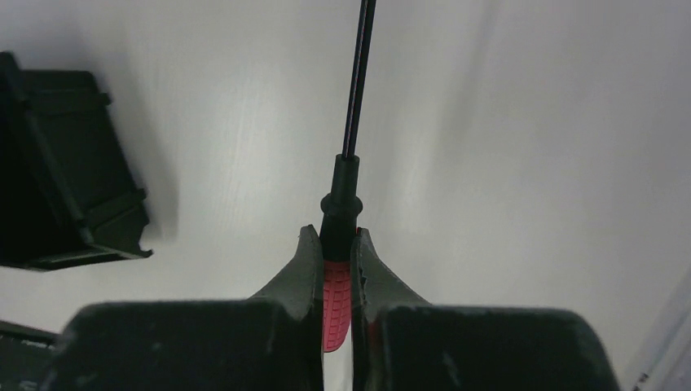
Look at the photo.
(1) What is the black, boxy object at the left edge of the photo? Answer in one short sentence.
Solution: It looks like a black plastic box or container.
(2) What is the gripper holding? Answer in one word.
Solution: Tool
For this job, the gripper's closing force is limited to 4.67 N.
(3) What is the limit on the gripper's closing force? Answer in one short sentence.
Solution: The closing force is limited to 4.67 N.
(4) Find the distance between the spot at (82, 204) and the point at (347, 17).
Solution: It's about 24.5 centimeters.
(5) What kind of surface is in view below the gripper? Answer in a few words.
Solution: A smooth, pale grey surface
